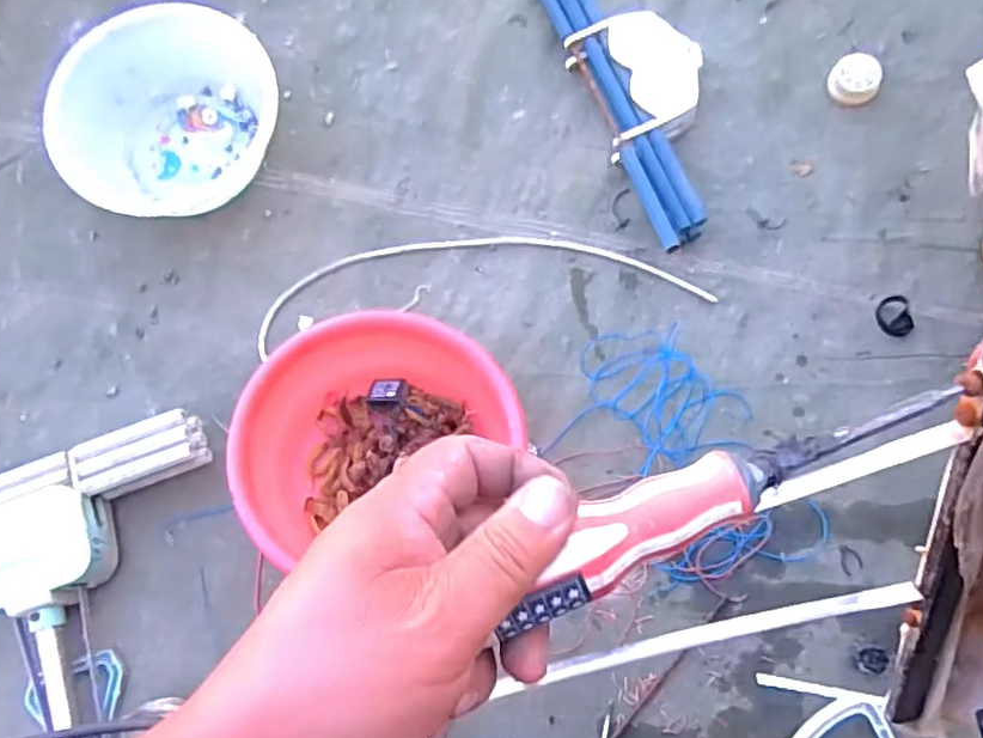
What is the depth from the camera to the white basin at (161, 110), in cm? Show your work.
Edges: (42, 110), (278, 110)
Real size parallel to the image plane ≈ 26.0 cm
Apparent size = 278 - 42 = 236 px
Focal length ≈ 700 px
Distance = focal length * real size / apparent size = 700 * 26.0 / 236 = 77.1 cm
